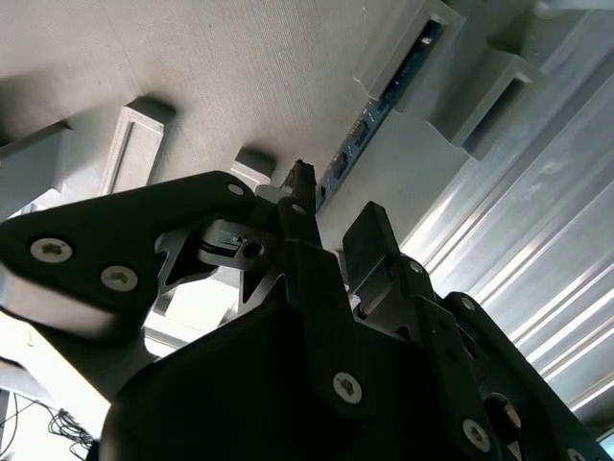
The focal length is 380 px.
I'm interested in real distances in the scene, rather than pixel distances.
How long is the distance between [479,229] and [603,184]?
59mm

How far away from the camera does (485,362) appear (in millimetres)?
104

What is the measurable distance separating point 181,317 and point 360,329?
0.556ft

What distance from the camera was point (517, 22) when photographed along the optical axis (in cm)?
14.0

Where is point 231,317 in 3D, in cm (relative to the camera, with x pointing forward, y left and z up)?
(23.2, 4.5, -5.5)

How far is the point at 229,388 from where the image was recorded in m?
0.062

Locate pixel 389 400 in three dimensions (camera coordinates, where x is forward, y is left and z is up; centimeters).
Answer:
(7.4, -1.7, -3.4)

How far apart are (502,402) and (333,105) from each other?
11.9 centimetres

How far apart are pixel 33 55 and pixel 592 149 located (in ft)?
0.784

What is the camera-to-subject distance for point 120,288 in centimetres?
6.8

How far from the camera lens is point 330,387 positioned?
0.064 meters

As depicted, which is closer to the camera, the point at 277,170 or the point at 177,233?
the point at 177,233

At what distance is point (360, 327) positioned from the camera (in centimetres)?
8.9

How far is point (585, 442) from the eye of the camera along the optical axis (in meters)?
0.086

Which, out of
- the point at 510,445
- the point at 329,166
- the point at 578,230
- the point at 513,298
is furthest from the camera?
the point at 513,298

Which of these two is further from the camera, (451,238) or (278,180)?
(451,238)

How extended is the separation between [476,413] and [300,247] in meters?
0.052

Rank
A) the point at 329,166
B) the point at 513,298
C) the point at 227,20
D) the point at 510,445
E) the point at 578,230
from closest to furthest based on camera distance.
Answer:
the point at 510,445, the point at 227,20, the point at 329,166, the point at 578,230, the point at 513,298

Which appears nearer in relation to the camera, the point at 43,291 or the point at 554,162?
the point at 43,291

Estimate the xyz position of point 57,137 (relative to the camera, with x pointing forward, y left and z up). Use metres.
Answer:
(0.160, 0.106, 0.038)

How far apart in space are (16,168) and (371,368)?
147 mm

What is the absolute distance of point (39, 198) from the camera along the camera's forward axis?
183mm

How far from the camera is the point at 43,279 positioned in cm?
6.3
